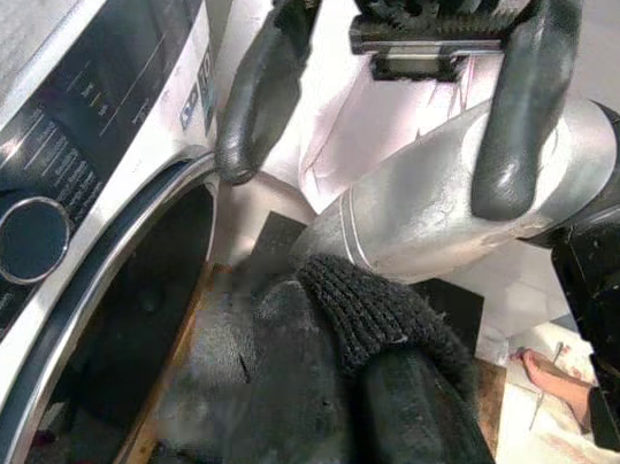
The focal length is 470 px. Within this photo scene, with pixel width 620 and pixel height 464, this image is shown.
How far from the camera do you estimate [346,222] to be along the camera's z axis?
334 millimetres

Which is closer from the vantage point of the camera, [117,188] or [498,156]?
[498,156]

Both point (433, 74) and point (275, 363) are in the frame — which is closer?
point (275, 363)

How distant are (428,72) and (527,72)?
4.7 centimetres

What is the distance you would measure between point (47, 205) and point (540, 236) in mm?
285

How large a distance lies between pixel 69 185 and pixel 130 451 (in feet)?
1.516

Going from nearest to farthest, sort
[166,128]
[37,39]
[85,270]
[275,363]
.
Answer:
1. [275,363]
2. [37,39]
3. [85,270]
4. [166,128]

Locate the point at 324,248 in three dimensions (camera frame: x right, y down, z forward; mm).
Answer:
(11, 13, 355)

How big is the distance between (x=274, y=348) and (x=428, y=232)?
0.695 feet

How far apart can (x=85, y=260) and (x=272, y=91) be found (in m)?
0.234

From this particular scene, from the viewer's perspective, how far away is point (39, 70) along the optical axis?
0.239 metres

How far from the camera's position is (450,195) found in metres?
0.251

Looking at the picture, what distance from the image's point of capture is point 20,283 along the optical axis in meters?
0.253

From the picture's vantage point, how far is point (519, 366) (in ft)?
3.015

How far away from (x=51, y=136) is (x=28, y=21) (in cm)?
6.4

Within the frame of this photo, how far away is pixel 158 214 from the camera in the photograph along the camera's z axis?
15.15 inches

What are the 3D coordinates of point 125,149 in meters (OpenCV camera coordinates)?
(-0.140, -0.062, 0.350)

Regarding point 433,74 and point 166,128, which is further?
point 166,128

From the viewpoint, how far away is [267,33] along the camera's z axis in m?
0.153

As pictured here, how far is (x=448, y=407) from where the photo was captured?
0.210 ft

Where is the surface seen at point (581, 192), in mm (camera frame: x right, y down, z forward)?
(140, -20, 246)

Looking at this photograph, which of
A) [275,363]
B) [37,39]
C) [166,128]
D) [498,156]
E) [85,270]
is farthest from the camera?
[166,128]

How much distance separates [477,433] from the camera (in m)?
0.065
